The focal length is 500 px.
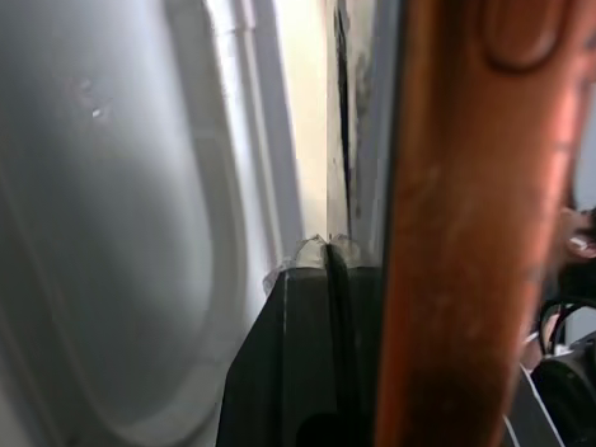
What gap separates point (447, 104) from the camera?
0.139 feet

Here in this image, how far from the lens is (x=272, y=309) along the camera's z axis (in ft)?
0.233

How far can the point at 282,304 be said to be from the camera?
0.071m

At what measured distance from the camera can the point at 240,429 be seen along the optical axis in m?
0.060

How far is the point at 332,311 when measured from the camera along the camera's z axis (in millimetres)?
67

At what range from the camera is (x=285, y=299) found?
7.1 centimetres

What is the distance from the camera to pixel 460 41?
0.132 feet

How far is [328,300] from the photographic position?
6.9 cm
